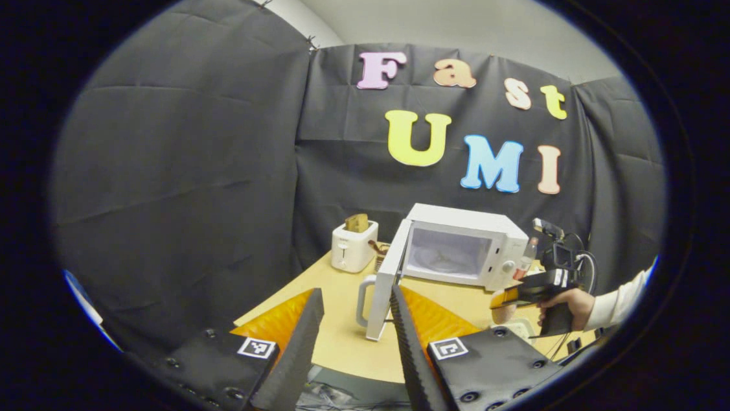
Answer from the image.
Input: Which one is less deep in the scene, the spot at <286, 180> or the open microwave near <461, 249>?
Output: open microwave near <461, 249>
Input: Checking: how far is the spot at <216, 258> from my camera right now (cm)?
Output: 68.3
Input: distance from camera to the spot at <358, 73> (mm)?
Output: 1035
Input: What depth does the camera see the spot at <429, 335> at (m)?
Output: 0.076
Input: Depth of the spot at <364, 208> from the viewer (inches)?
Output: 46.0
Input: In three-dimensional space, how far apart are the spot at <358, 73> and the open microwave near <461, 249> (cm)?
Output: 122.8
